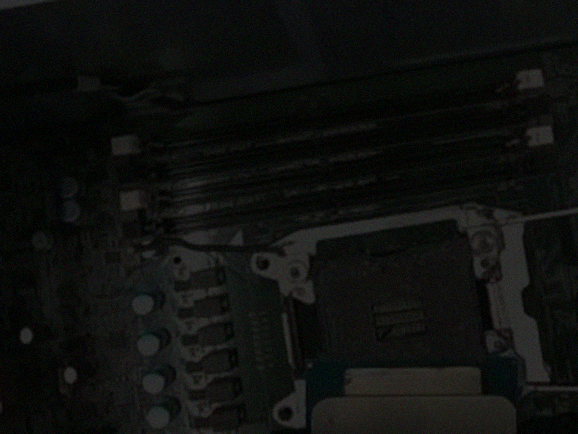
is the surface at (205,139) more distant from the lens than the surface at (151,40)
yes
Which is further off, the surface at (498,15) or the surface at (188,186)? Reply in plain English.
Checking the surface at (498,15) against the surface at (188,186), the farther from the camera turns out to be the surface at (188,186).
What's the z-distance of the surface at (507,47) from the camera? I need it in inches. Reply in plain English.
The surface at (507,47) appears at a camera distance of 10.5 inches.
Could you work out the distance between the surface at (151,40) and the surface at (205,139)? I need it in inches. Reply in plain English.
The vector from the surface at (151,40) to the surface at (205,139) has a length of 3.0 inches.
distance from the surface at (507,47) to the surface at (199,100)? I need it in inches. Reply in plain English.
Measured point to point, the surface at (507,47) and the surface at (199,100) are 4.6 inches apart.
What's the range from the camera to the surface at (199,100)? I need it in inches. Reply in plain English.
The surface at (199,100) is at a depth of 11.3 inches.
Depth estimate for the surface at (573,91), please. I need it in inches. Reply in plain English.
The picture puts the surface at (573,91) at a depth of 10.6 inches.
